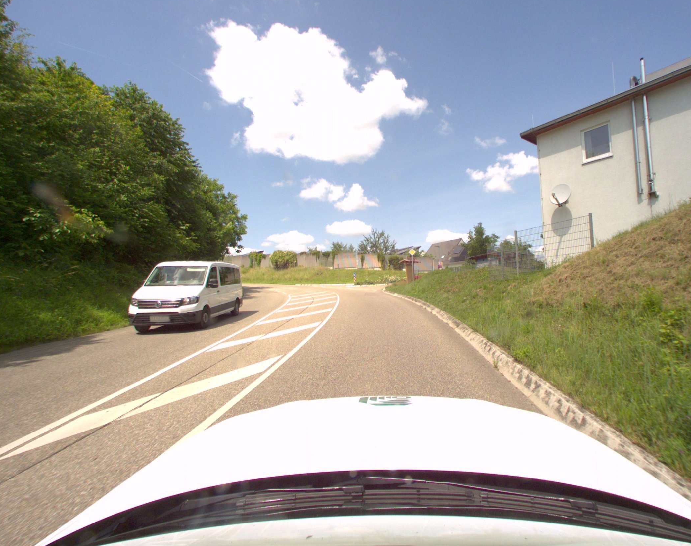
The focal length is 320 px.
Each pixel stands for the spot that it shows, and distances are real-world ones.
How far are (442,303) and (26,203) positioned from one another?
15609 mm

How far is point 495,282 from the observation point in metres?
11.7

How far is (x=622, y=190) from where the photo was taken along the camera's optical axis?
9771mm

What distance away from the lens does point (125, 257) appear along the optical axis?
1857cm

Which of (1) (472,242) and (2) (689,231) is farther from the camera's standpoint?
(1) (472,242)

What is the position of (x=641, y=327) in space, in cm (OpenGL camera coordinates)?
(371, -67, -361)

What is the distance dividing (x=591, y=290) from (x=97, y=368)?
9418mm

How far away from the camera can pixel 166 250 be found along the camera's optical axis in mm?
19121

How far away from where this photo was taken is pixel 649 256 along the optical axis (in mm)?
5023

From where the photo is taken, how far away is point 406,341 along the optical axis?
24.7ft

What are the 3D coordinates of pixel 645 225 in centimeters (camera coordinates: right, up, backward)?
(677, 106, -649)

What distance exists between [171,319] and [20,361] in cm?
349

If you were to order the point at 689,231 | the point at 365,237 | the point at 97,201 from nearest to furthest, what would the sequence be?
the point at 689,231
the point at 97,201
the point at 365,237

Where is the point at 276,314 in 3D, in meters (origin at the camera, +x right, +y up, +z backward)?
(-2.97, -1.86, -14.92)

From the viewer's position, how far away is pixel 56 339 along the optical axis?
10316mm

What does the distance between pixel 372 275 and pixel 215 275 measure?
4753 centimetres

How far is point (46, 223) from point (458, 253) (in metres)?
74.8

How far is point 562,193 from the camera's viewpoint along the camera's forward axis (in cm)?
1096

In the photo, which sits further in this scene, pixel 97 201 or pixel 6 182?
pixel 97 201

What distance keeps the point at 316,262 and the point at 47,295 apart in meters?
57.6

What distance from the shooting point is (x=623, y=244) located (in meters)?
6.16

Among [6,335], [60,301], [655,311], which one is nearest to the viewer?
[655,311]

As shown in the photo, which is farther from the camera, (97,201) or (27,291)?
(97,201)
